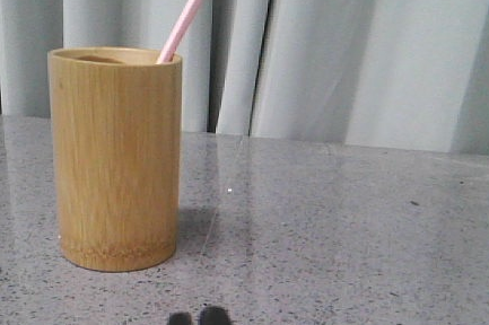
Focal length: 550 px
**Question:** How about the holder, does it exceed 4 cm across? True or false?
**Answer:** True.

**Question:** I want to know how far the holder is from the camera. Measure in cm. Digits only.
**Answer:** 31.7

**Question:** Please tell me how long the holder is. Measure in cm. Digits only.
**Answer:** 14.8

